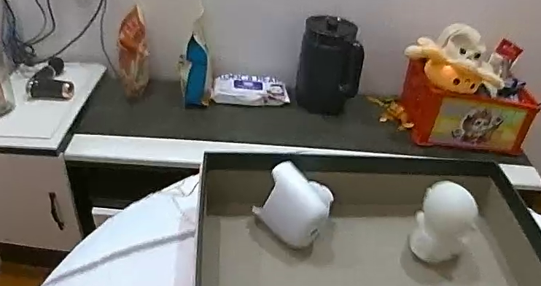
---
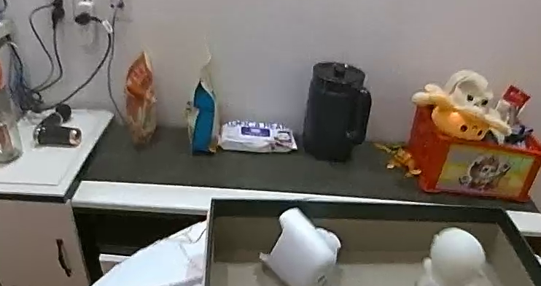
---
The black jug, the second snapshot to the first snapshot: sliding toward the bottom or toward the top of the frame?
toward the top
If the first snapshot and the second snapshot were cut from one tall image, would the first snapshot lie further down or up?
down
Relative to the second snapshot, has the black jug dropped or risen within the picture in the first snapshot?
risen
